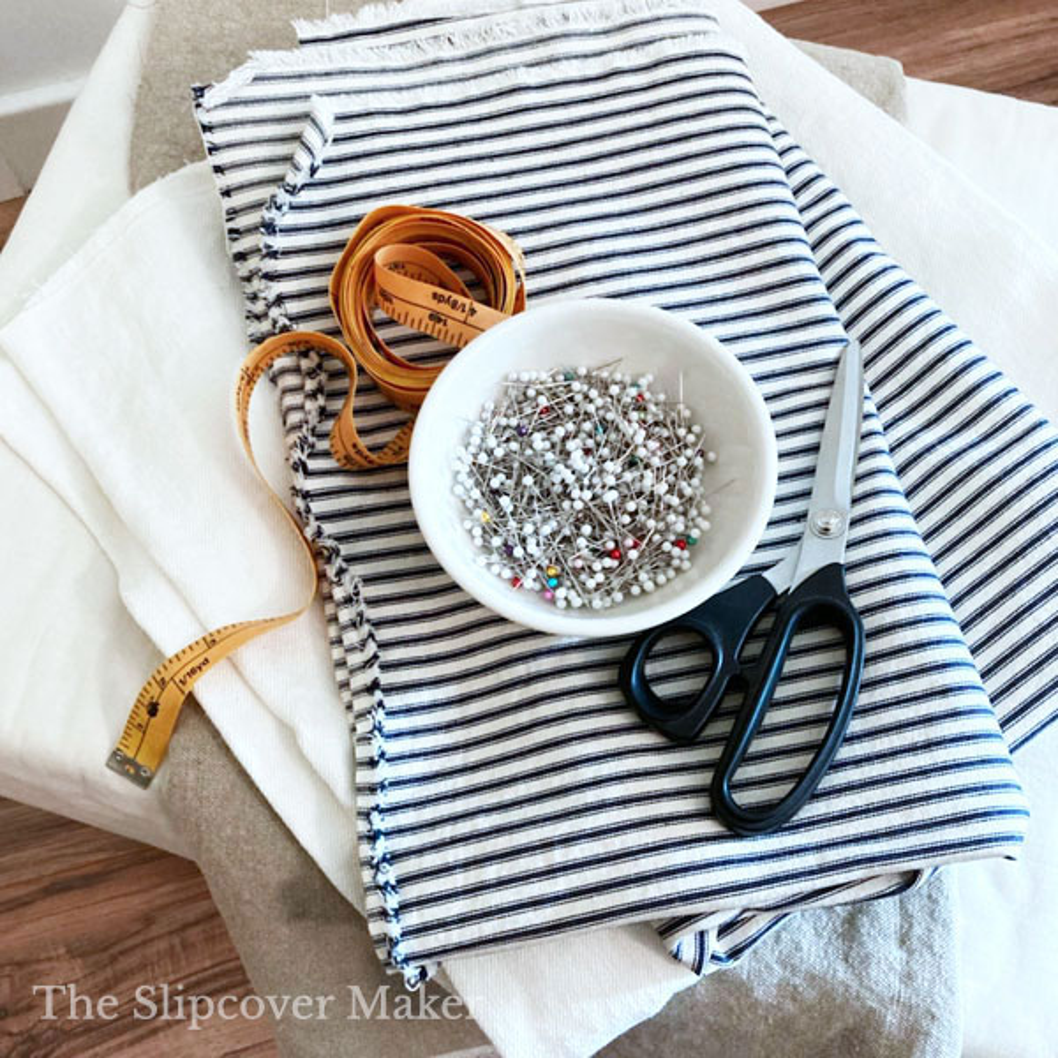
point (x=295, y=780) depth:
26.5 inches
lens-to-white ceramic bowl @ (x=635, y=353) distance:
26.9 inches
3D distance between the white ceramic bowl @ (x=635, y=353) and the black scissor handle @ (x=760, y=693):
6.5 inches
the black scissor handle @ (x=760, y=693) distance from lens:
24.8 inches
depth of point (x=127, y=145):
32.2 inches
